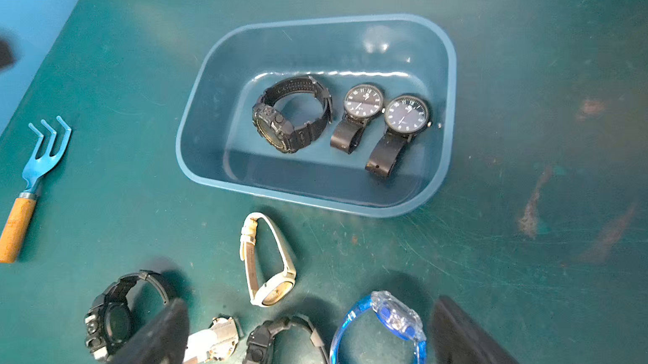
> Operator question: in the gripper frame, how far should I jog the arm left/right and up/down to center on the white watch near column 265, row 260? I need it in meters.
0.036 m to the left, then 0.118 m down
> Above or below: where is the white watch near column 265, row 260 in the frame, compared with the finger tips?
above
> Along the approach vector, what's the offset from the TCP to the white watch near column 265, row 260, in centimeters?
14.8 cm
